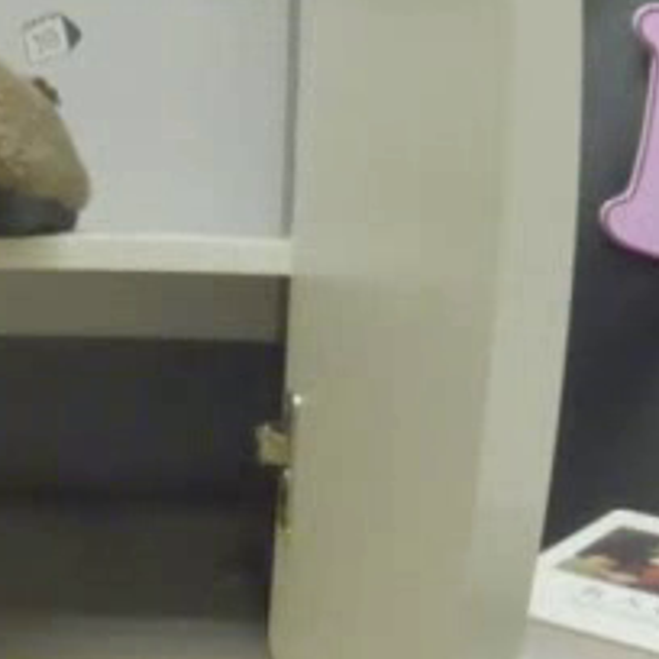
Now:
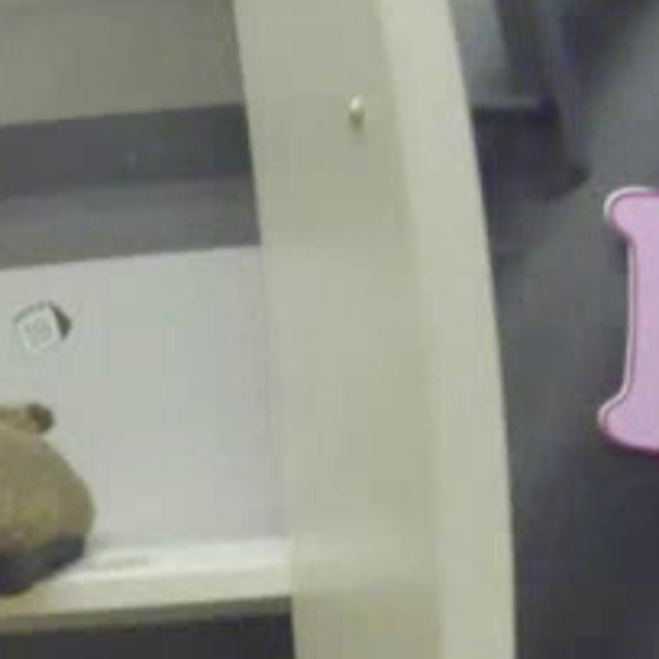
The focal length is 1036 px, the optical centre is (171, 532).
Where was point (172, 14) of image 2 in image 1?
out of view
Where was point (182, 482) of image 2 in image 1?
[180, 187]
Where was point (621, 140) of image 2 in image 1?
out of view
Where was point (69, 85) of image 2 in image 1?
out of view
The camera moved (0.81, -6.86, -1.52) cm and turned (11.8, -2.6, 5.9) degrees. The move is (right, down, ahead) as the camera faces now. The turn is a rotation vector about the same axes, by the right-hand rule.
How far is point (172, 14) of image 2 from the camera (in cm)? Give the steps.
In image 1: out of view, so can't triangulate
Estimated depth: about 68.1 cm
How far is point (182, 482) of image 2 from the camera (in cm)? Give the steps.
In image 1: (180, 187)
Lens distortion: too large to triangulate
Estimated depth: about 72.5 cm
